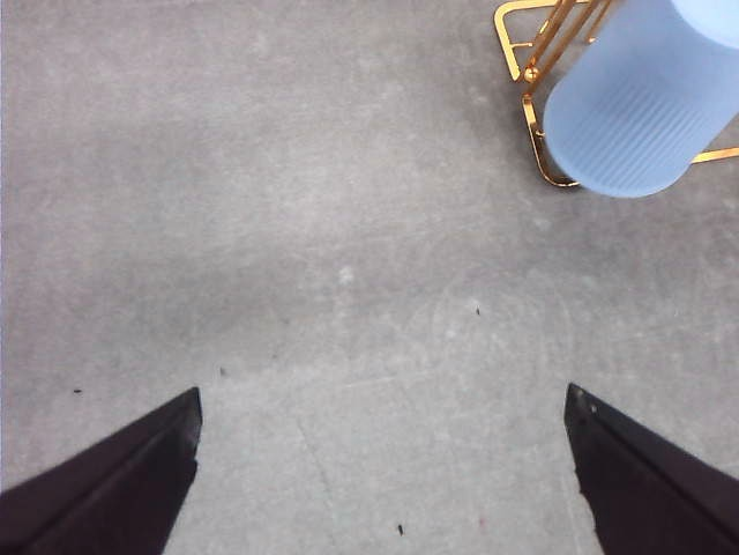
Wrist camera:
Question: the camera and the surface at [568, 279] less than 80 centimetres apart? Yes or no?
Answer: Yes

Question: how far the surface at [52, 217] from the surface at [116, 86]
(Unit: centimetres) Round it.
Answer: 9 centimetres

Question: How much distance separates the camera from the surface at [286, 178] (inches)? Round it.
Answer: 12 inches

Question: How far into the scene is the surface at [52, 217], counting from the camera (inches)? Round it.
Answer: 12 inches

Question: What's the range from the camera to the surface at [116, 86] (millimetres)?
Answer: 317 millimetres

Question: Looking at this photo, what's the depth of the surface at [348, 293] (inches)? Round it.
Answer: 12 inches

